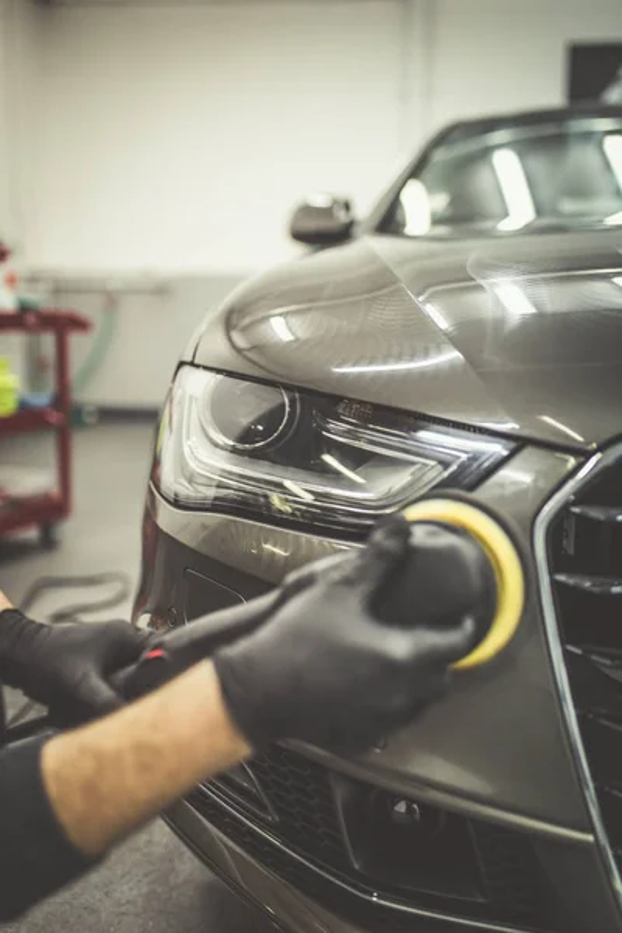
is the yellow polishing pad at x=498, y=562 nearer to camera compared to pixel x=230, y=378 yep
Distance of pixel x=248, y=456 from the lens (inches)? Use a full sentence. Seen from the camera, pixel x=248, y=456 lies at a depth of 55.7 in.
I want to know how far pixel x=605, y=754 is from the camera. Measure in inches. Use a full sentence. The depth of pixel x=605, y=754 is 47.4 in.
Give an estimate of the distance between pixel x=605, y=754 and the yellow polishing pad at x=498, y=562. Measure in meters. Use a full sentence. Pixel x=605, y=754 and the yellow polishing pad at x=498, y=562 are 0.239 m apart.
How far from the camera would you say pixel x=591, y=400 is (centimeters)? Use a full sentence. The estimated depth of pixel x=591, y=400 from the camera is 122.7 cm.
